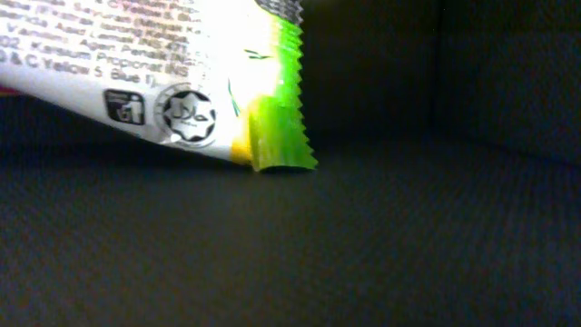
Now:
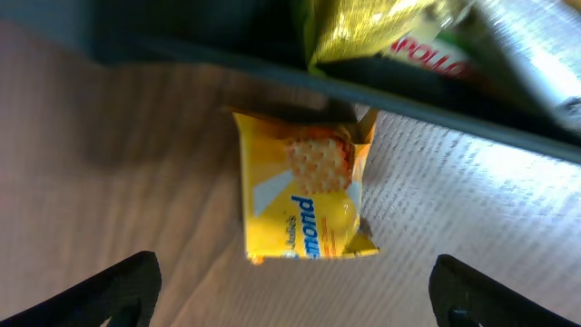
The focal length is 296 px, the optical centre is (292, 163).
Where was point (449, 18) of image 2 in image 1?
out of view
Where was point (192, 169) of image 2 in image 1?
out of view
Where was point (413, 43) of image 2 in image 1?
out of view
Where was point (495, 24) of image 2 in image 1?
out of view
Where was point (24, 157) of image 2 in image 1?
out of view
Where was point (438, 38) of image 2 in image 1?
out of view
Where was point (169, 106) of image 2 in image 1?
out of view
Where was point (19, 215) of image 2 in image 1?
out of view
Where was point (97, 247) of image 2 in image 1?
out of view
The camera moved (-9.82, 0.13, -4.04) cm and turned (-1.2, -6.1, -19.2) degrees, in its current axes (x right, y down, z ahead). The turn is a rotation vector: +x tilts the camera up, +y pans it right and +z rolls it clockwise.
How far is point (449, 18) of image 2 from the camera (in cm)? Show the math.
In image 1: out of view, so can't triangulate
Estimated depth ≈ 8.8 cm
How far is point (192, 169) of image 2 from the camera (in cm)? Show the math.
In image 1: out of view, so can't triangulate
Estimated depth ≈ 14.6 cm
